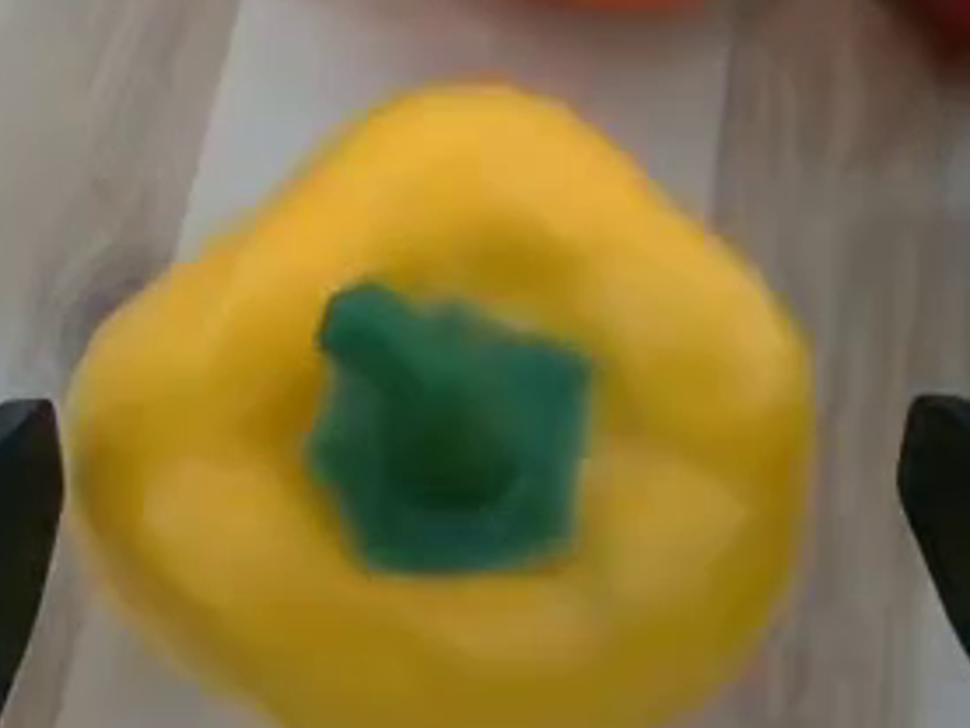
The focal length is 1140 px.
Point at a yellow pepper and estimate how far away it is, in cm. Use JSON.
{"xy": [442, 442], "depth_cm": 9.9}
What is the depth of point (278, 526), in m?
0.104
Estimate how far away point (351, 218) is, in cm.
11.1
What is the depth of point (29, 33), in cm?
18.5
